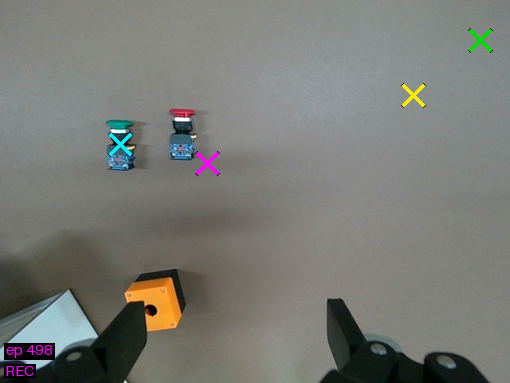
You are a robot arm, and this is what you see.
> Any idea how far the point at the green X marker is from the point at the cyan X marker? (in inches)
Just about 22.5 inches.
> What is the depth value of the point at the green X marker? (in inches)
Roughly 17.9 inches.
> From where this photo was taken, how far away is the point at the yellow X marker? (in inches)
I'd estimate 18.8 inches.
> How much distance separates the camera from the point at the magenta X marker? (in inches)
20.2 inches or so.
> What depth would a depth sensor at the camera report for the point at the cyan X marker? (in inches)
Approximately 19.2 inches.
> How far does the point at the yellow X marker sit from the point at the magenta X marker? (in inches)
Somewhere around 13.6 inches.
